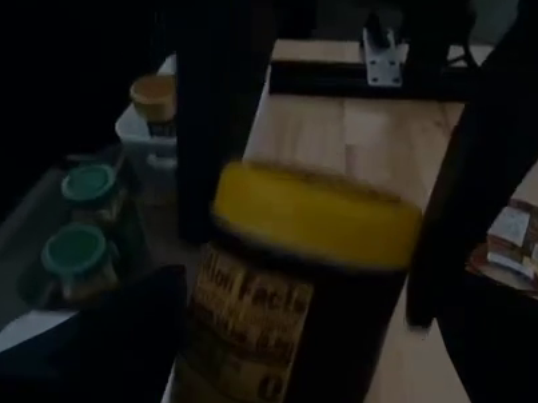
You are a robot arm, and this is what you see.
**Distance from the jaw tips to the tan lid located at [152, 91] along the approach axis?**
14.5 inches

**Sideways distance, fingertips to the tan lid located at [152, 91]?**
left 5.5 inches

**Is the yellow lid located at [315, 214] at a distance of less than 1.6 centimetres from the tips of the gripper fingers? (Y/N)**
N

